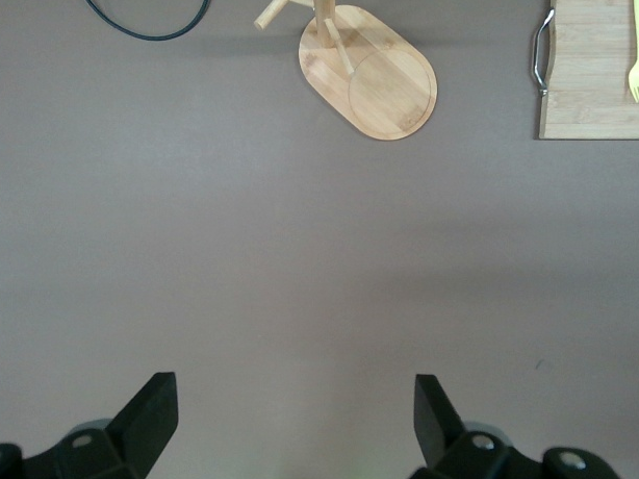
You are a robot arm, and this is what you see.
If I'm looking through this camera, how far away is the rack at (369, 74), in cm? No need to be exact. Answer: 59 centimeters
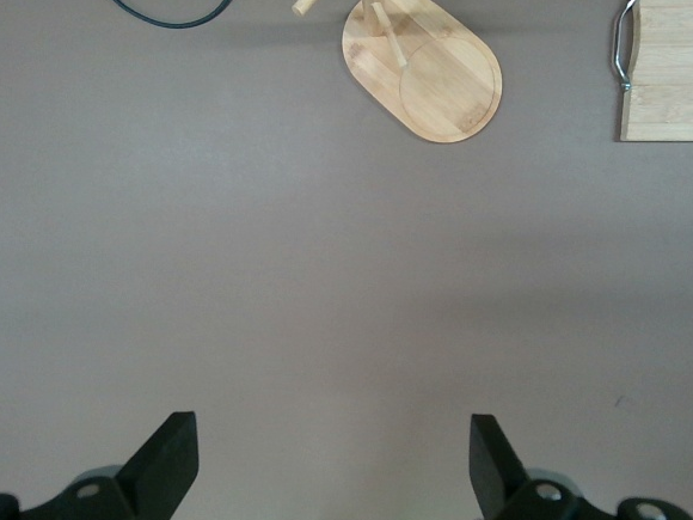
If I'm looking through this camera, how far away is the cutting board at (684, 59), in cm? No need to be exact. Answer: 55 centimeters
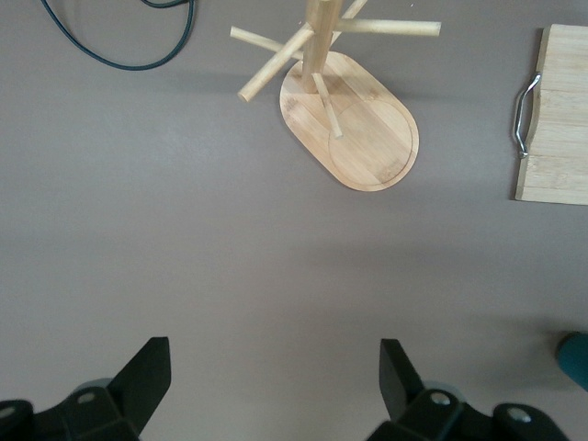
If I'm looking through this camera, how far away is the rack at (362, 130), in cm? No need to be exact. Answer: 50 centimeters
